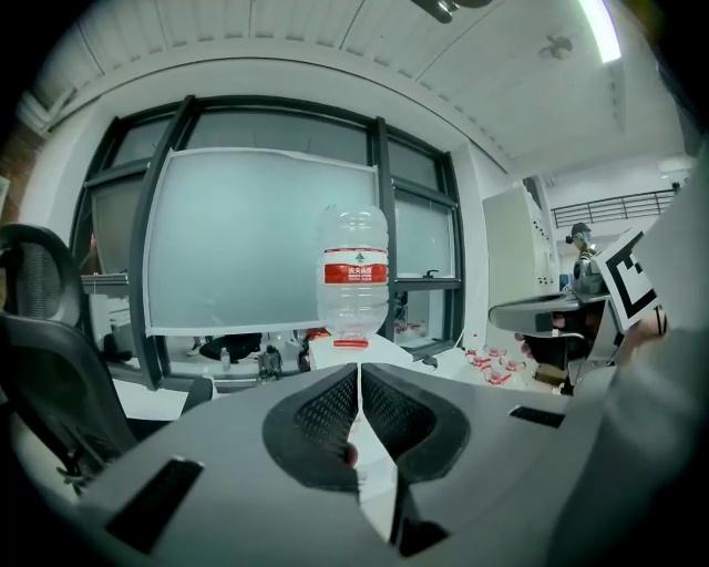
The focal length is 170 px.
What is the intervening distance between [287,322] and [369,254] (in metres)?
0.770

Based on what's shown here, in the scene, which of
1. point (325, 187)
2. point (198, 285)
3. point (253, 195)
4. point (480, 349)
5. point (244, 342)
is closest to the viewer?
point (198, 285)

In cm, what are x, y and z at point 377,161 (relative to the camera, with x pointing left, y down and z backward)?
(-18.2, -99.3, -119.3)

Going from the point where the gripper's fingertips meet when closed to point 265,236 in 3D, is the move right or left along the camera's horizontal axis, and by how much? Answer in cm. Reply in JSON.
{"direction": "left", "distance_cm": 55.1}

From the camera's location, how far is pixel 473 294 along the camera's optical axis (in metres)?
1.398

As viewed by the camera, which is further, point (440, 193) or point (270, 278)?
point (440, 193)

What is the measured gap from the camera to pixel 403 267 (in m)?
1.300

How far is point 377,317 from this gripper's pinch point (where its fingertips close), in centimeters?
40.1

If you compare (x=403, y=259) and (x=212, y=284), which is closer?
(x=212, y=284)

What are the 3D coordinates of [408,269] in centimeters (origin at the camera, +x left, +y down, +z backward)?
(-43.0, -10.0, -131.6)

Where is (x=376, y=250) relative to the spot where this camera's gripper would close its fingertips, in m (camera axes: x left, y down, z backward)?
(-0.053, -0.144, -0.369)

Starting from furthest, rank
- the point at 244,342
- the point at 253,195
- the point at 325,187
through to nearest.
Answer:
the point at 244,342 > the point at 325,187 > the point at 253,195

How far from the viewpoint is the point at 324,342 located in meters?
0.571

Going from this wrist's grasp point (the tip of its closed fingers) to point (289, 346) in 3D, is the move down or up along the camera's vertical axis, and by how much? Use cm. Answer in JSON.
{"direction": "down", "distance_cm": 41.2}

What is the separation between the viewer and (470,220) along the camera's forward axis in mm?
1402

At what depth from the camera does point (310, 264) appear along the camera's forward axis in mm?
1042

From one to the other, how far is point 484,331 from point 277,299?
1.705 m

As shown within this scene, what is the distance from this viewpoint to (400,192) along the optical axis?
4.141ft

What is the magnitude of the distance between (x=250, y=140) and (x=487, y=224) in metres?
2.072

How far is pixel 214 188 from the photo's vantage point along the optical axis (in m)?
0.784

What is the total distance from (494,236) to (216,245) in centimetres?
208.8

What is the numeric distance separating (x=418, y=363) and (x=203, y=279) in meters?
1.633

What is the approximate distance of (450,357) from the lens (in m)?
1.314

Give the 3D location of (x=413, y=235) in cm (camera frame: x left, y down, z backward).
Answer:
(-50.0, -39.8, -135.4)

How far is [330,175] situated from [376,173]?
380mm

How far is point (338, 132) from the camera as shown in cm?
117.1

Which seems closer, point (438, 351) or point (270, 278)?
point (270, 278)
